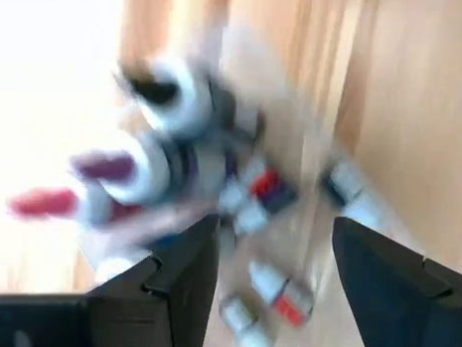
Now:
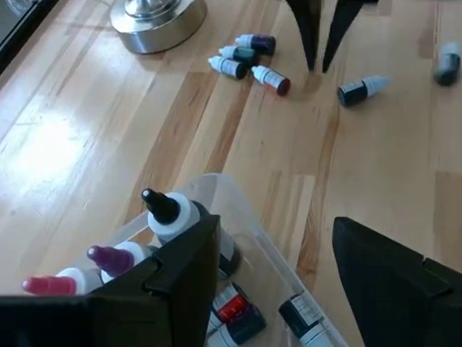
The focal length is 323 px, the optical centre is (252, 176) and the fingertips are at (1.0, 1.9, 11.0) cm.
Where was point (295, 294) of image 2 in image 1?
[335, 164]
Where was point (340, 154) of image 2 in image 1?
out of view
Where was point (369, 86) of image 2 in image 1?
out of view
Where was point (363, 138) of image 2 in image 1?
out of view
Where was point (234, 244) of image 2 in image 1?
[257, 107]
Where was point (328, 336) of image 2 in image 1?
[374, 204]
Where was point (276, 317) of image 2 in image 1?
[312, 187]
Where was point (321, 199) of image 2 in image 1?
[369, 32]
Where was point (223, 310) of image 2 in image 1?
[252, 185]
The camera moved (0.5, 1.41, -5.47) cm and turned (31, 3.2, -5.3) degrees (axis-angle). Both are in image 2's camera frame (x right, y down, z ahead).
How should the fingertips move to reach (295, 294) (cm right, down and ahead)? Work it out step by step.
Same point in image 1: (335, 164)
Lens distortion: small
Without the rotation = (335, 164) rotated by (-31, -3.2, 5.3) degrees = (318, 361)
Parallax in y = 361 - 294 = 67 px
Pixels from centre = 361 - 176 = 185 px
Depth = (focal length * move down - pixels from centre * move ahead) / parallax = (323 * 1.41 - 185 * (-5.47)) / 67 = (455.43 - (-1011.95)) / 67 = 1467.38 / 67 = 21.9 cm
Right of the camera = (x - centre x) * depth / focal length = (295 - 252) * 21.9 / 323 = 2.9 cm
Down from the camera = (y - centre y) * depth / focal length = (294 - 176) * 21.9 / 323 = 8.0 cm
Offset = (right, down, depth) - fingertips = (2.9, 8.0, 21.9) - (1.0, 1.9, 11.0) = (1.9, 6.1, 10.9) cm
Is that point where the fingertips would close? no
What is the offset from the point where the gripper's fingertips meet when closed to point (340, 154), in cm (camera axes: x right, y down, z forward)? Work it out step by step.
Same point in image 1: out of view, so can't triangulate
Depth ≈ 28.8 cm
Right of the camera = (x - centre x) * depth / focal length = (340 - 252) * 28.8 / 323 = 7.8 cm
Down from the camera = (y - centre y) * depth / focal length = (154 - 176) * 28.8 / 323 = -2.0 cm
Offset = (right, down, depth) - fingertips = (7.8, -2.0, 28.8) - (1.0, 1.9, 11.0) = (6.8, -3.9, 17.8) cm
Is that point where the fingertips would close? no
